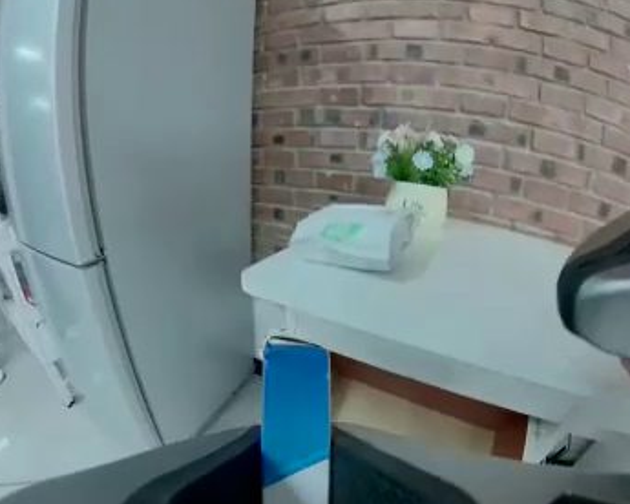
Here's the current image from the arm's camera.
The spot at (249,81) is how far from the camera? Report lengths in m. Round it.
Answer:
0.72
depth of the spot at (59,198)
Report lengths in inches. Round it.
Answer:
13
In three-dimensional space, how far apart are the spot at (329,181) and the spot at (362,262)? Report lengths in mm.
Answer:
581
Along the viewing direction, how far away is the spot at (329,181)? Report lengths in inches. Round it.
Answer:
31
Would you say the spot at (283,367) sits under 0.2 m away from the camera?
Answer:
Yes.
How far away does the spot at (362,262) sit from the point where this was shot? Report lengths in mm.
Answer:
258
